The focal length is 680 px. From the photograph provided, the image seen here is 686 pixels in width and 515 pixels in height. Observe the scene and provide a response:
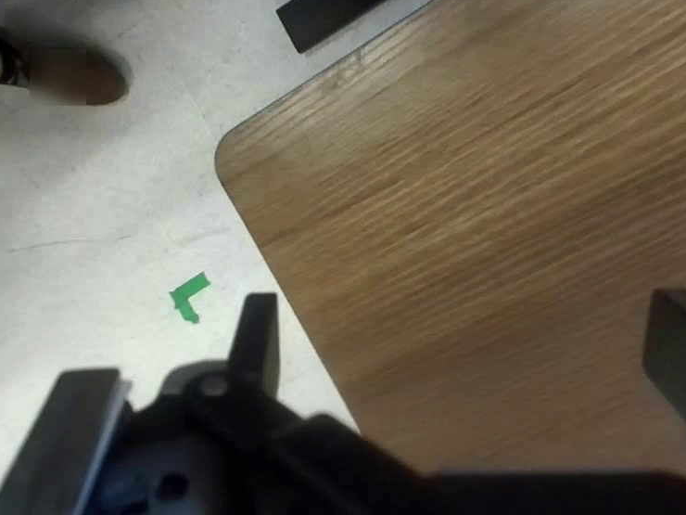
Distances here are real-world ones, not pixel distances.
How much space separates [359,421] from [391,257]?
8.4 cm

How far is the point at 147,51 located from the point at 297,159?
0.854 meters

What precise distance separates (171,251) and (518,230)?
890 millimetres

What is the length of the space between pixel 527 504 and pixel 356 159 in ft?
0.781

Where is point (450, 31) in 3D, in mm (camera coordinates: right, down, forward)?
(47, -99, 294)

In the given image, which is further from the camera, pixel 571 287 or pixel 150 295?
pixel 150 295

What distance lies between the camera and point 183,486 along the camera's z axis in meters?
0.105

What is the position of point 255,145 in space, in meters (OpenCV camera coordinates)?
(-0.041, -0.053, 0.322)

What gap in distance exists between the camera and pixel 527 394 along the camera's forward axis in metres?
0.315

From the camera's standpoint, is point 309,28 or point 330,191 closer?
point 330,191

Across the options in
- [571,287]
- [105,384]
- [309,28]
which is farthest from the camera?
[309,28]

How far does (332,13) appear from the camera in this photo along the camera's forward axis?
100.1 cm

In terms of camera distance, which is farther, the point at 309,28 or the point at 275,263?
the point at 309,28

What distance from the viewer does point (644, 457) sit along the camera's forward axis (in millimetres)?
308

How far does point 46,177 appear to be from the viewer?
3.759ft

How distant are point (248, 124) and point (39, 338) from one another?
40.31 inches

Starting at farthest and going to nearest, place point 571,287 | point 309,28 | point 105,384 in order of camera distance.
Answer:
point 309,28 > point 571,287 > point 105,384

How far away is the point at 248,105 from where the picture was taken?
1.049 meters

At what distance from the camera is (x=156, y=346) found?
1154mm

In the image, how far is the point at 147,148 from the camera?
3.598 feet

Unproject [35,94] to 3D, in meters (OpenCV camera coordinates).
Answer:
(-0.473, -0.252, 1.051)

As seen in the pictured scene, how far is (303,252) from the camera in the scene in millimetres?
326

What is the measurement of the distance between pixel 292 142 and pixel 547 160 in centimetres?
11.6
